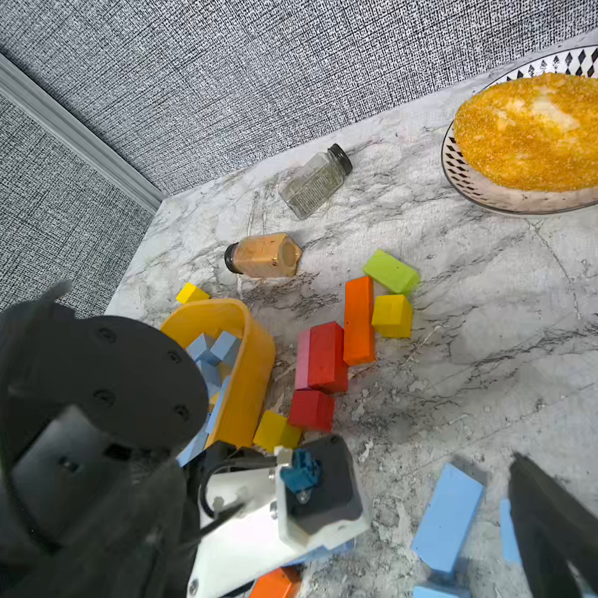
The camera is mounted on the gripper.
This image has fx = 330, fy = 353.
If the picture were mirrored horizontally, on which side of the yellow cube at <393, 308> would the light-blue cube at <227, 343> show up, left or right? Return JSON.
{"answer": "right"}

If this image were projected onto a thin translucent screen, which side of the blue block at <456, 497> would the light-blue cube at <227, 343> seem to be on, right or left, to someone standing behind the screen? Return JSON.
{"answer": "right"}

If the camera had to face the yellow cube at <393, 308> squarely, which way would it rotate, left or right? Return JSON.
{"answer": "right"}

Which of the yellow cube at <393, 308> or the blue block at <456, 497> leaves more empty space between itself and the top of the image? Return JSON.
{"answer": "the blue block"}

